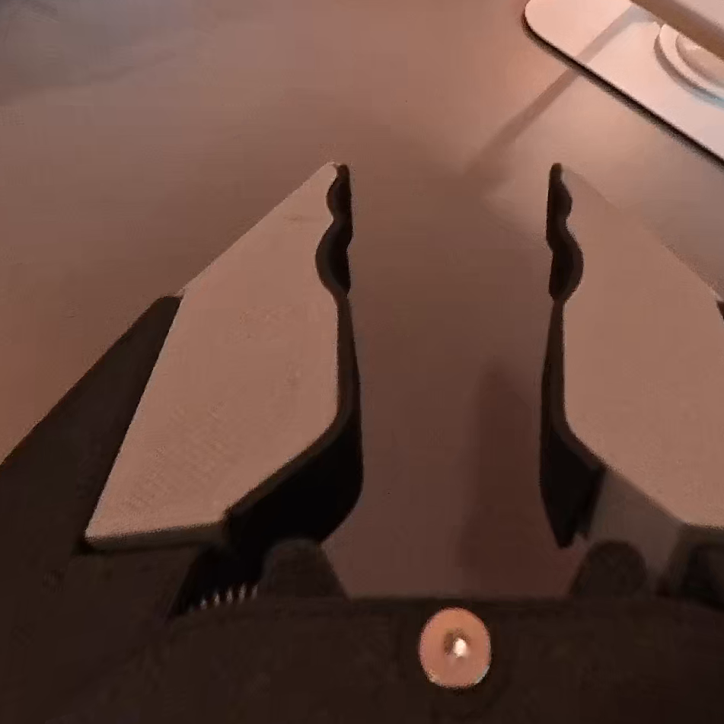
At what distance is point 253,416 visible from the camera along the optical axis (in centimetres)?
8.0

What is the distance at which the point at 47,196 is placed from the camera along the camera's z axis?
0.243m

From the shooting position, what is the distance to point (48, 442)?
0.081 m

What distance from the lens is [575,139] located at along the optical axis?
290 mm

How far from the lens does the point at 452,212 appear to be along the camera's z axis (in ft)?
0.856

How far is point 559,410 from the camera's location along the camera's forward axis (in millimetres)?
75

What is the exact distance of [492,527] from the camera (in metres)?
0.208

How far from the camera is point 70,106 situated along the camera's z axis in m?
0.263

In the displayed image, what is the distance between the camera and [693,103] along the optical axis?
310 millimetres
